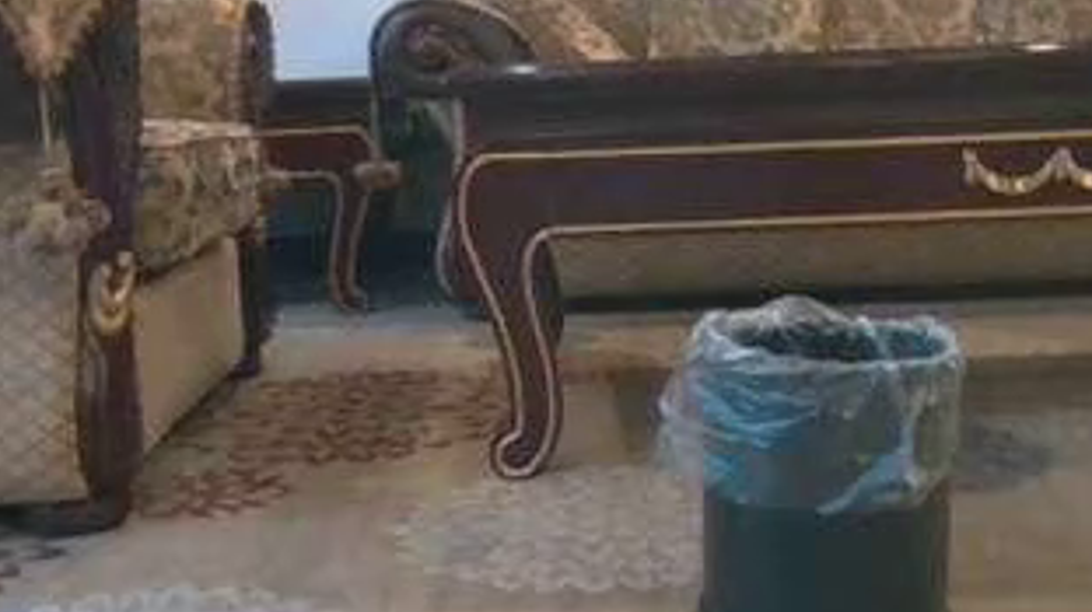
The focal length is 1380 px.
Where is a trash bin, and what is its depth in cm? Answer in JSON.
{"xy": [810, 414], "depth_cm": 111.2}
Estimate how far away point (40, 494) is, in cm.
155.8
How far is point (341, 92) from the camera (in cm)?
285.3
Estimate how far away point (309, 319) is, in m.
2.95
